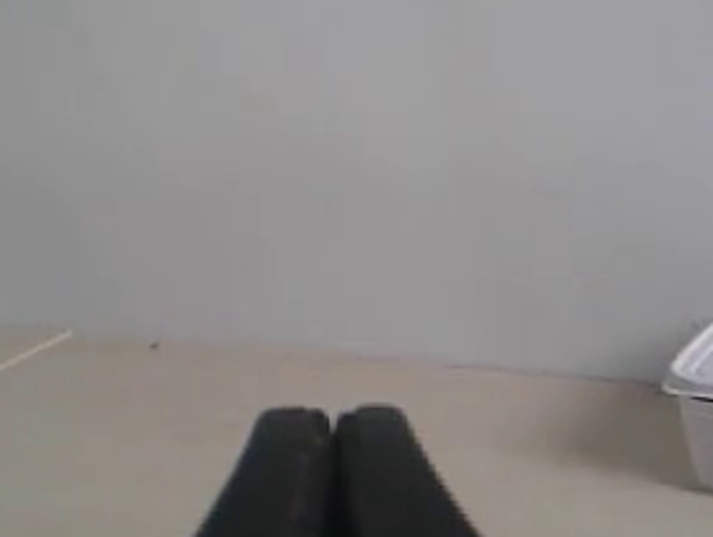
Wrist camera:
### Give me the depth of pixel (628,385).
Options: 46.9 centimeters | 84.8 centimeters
84.8 centimeters

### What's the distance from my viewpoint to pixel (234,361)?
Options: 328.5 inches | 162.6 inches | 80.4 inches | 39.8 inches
39.8 inches

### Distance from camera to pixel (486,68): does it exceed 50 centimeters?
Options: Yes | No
Yes

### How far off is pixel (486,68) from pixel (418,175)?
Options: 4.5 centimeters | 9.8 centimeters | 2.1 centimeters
9.8 centimeters

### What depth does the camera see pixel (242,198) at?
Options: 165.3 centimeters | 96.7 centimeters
96.7 centimeters

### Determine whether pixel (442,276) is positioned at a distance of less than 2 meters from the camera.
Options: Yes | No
Yes

